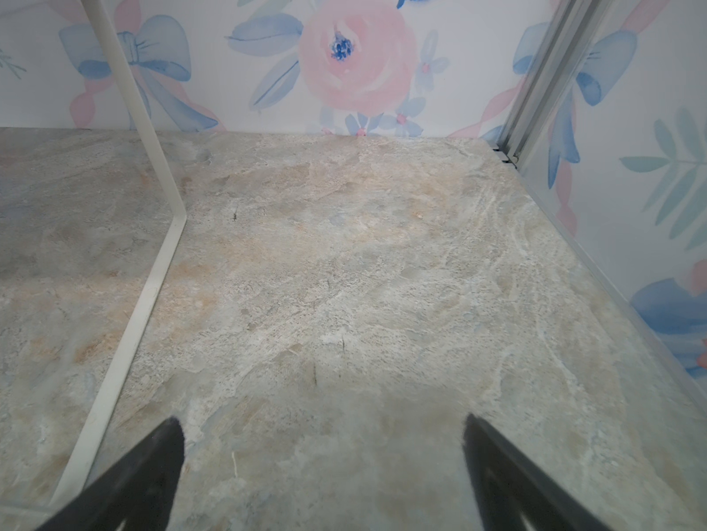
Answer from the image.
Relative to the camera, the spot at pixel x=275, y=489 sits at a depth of 15 cm.
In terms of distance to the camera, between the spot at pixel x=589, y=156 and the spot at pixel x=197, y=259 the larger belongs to the spot at pixel x=589, y=156.
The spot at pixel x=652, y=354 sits 23 cm from the camera.
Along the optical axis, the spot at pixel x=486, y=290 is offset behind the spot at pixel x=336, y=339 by 5 cm.
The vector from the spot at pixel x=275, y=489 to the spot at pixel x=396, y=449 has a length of 7 cm.
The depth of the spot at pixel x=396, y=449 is 17 cm.
